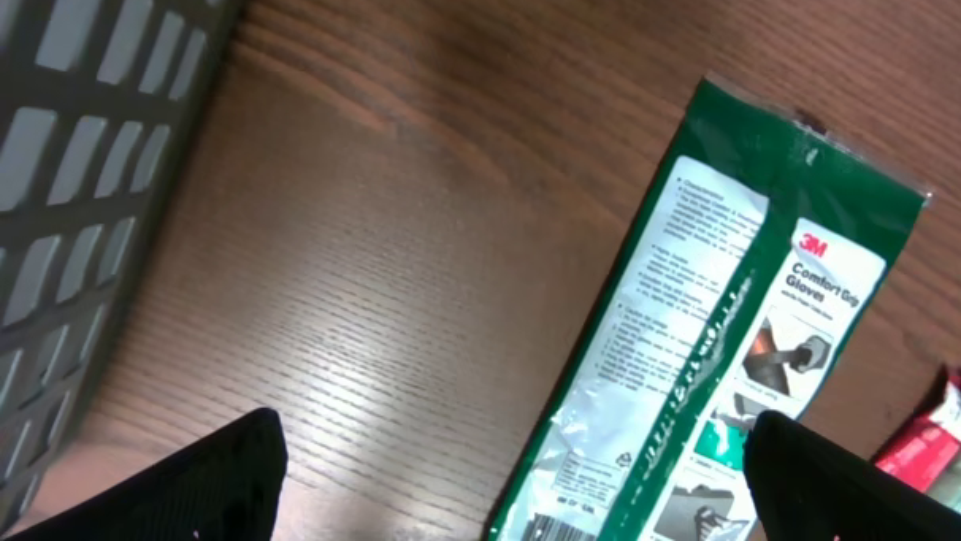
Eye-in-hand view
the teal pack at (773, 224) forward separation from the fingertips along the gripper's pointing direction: 166 mm
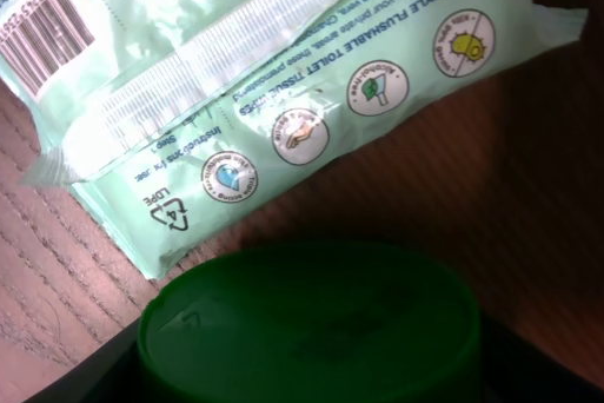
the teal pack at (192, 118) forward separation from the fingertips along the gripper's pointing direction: 11 mm
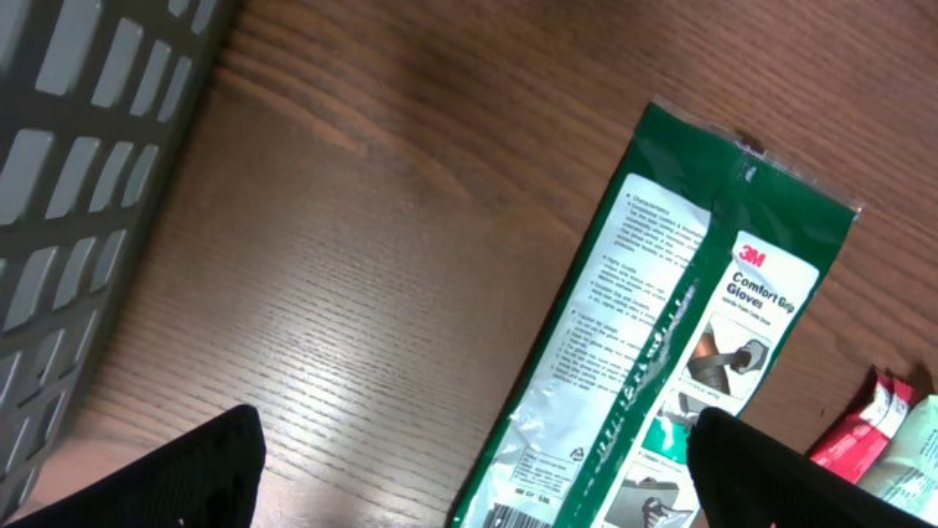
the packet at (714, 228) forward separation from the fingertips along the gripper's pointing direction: 167 mm
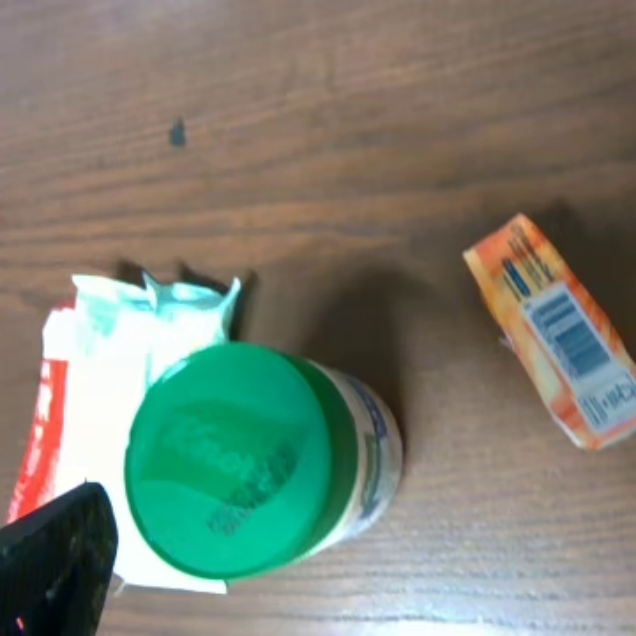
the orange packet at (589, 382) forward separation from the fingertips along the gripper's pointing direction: 74 mm
